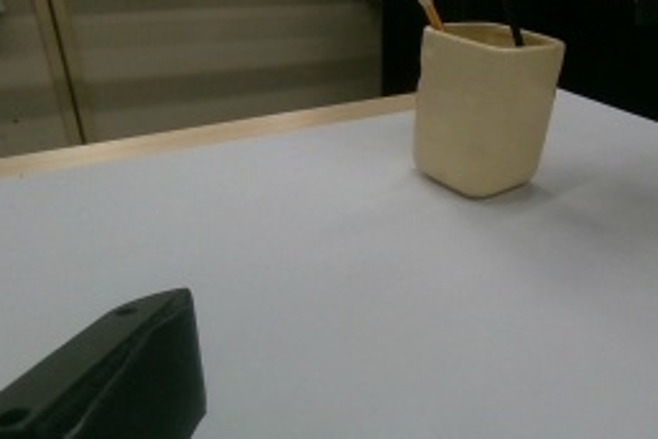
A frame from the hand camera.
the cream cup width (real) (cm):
10.1
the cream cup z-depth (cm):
37.5
